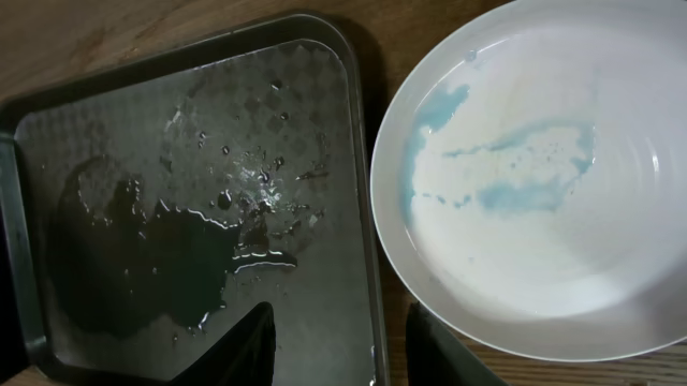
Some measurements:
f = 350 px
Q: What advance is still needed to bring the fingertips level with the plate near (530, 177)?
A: 11.3 cm in the pointing direction.
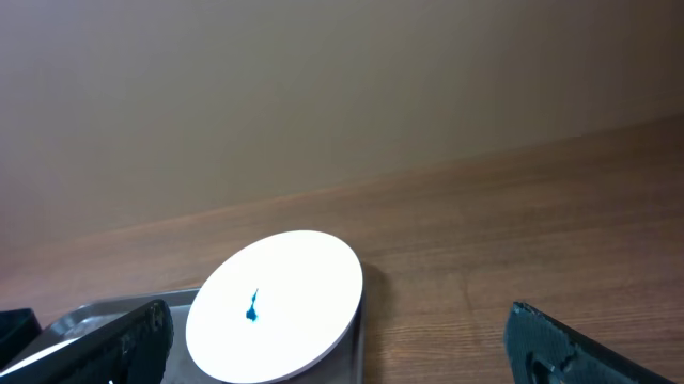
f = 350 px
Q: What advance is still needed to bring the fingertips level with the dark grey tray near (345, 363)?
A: 13.5 cm in the pointing direction.
